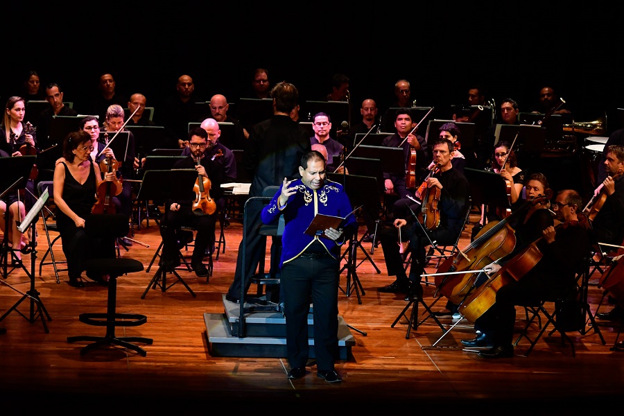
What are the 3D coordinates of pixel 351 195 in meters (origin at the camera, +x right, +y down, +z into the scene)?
(0.31, -0.10, 12.32)

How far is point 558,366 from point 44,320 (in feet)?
11.7

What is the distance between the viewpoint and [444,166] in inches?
525

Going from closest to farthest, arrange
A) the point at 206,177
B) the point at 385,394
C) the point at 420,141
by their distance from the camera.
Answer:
the point at 385,394, the point at 206,177, the point at 420,141

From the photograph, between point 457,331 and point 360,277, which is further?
point 360,277

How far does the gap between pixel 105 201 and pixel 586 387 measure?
17.7 feet

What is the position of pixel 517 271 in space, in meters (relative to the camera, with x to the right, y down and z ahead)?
(1.36, 0.42, 10.37)

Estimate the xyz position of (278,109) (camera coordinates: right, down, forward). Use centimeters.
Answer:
(-23, -68, 1090)

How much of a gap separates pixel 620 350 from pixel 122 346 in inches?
139

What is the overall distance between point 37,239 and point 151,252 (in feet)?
5.25

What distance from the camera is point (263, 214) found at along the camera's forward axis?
9469 millimetres

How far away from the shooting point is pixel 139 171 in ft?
55.1

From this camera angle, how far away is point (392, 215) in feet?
51.6

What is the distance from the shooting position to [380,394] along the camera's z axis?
29.7 feet

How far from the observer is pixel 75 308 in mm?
12027

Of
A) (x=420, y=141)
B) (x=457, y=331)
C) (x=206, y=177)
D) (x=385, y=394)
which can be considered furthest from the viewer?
(x=420, y=141)

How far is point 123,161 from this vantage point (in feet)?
52.5

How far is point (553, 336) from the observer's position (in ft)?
38.3

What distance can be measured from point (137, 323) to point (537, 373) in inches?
103

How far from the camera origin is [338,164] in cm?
1632

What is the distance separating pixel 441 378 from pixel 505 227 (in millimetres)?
1431

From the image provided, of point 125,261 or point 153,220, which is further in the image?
point 153,220
